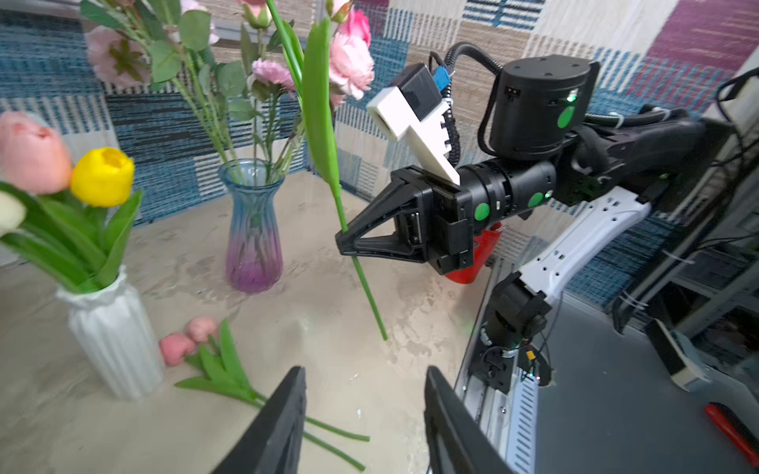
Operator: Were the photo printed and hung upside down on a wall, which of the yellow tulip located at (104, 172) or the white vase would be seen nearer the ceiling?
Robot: The white vase.
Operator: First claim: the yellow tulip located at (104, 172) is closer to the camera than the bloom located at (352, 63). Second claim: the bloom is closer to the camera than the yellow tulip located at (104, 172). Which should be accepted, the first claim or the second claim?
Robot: The first claim.
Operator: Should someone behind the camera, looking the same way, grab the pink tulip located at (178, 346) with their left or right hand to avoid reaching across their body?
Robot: Left.
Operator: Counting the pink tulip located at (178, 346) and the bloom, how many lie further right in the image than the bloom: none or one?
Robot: None.
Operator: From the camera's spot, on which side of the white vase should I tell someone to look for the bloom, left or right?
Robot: Right.
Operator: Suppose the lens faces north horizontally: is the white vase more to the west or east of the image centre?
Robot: West.
